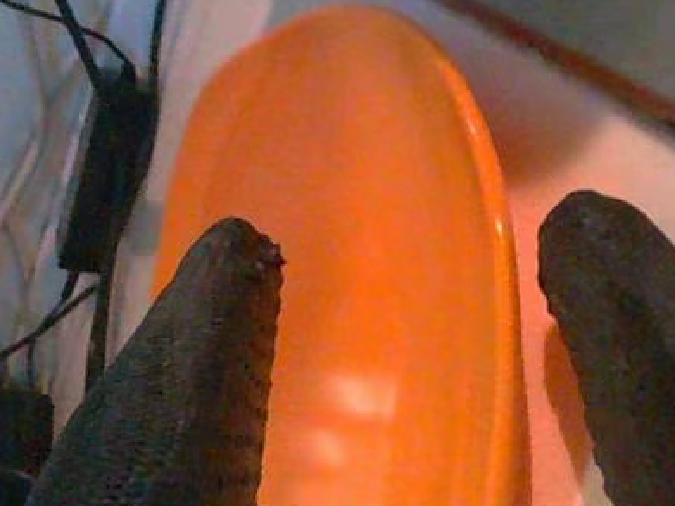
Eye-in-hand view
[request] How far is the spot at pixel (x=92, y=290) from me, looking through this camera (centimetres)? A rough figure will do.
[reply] 49 centimetres
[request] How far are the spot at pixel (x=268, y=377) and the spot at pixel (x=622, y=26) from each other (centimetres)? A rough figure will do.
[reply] 9 centimetres
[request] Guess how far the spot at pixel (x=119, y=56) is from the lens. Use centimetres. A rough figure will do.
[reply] 44 centimetres
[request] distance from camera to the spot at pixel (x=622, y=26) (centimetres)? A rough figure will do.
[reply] 12 centimetres
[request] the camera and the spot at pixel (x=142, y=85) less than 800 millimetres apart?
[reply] Yes
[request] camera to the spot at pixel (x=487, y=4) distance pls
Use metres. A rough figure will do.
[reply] 0.15 metres
